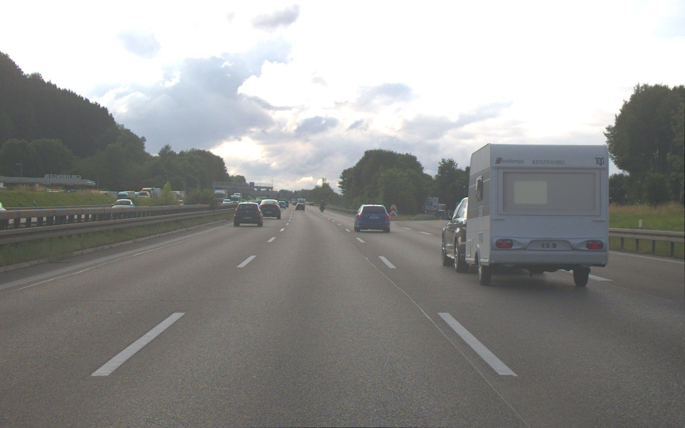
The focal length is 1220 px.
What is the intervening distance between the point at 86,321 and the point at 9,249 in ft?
42.5

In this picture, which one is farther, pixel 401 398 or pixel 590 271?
pixel 590 271

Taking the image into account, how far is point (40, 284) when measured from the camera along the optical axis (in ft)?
72.5

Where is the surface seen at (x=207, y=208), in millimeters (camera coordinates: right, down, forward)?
(-8314, -87, 76726)

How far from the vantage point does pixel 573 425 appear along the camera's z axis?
8.34 meters

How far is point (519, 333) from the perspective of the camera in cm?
1425

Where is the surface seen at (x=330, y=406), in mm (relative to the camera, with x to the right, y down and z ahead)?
(-74, 1461, 9118)

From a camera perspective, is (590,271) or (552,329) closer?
(552,329)

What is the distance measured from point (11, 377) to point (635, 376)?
548 cm

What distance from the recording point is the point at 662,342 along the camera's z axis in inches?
531

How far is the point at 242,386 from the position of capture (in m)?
10.2

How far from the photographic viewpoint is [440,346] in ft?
42.5

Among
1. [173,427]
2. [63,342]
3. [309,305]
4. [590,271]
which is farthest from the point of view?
[590,271]

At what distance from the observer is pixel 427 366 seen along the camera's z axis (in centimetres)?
1122

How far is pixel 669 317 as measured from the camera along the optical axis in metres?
16.2

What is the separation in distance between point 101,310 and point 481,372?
7.39m

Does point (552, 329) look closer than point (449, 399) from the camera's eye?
No

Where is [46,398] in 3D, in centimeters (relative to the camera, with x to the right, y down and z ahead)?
(-225, 144, 937)

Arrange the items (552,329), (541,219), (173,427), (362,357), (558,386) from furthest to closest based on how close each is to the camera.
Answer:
(541,219)
(552,329)
(362,357)
(558,386)
(173,427)

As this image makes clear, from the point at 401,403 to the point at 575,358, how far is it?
3236mm

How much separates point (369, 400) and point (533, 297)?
10.7m

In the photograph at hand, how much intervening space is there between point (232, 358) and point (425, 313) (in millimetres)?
5312

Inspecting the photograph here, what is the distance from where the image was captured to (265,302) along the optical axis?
18412mm
